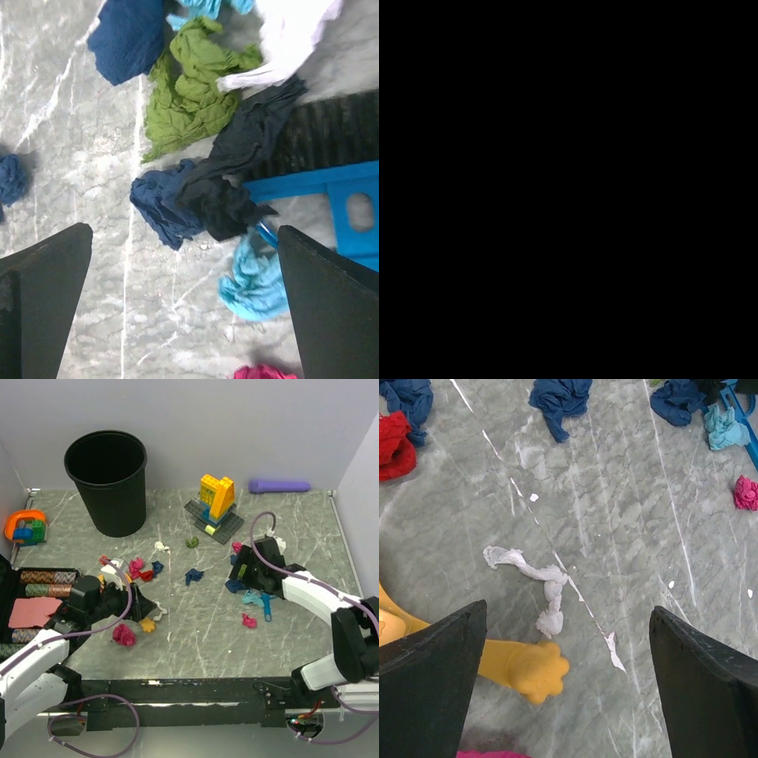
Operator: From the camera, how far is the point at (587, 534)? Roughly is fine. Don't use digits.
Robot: Twenty-seven centimetres
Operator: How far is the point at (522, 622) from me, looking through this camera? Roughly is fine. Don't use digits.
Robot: Twenty-four centimetres
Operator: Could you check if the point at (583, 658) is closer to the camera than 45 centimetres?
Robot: Yes
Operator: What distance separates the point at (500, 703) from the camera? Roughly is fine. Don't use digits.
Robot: Twenty-two centimetres
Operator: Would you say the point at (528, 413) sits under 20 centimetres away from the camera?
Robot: No
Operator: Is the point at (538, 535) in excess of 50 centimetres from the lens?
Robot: No
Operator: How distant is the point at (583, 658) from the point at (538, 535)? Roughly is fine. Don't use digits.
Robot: Ten centimetres
